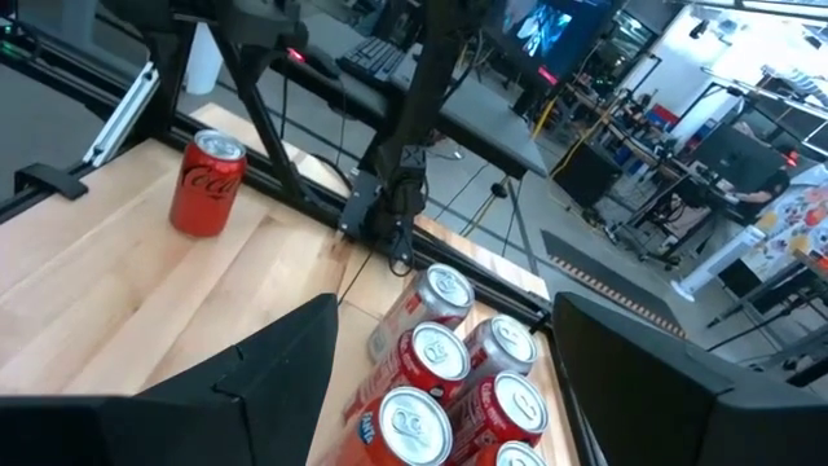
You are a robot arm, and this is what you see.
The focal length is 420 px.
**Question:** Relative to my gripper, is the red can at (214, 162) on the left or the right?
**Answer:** left

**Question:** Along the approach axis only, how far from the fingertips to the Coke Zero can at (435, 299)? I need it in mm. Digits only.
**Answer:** 247

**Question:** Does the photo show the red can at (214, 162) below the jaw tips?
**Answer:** no

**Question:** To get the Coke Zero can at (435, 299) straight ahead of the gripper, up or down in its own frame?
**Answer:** down

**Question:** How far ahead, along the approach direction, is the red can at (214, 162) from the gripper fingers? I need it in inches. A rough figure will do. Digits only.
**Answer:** 14

